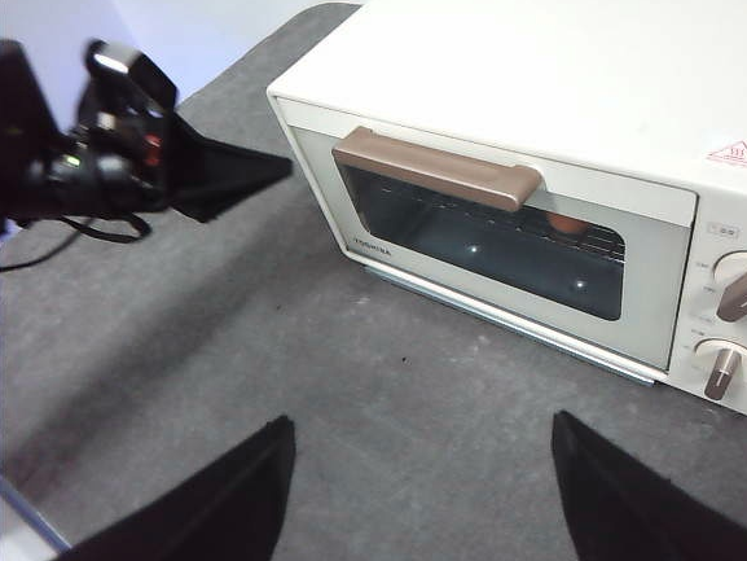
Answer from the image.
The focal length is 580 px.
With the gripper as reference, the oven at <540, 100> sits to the right.
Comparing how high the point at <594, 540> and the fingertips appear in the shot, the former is lower.
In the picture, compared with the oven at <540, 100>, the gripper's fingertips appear lower.
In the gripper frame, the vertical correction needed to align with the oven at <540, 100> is 2.1 inches up.
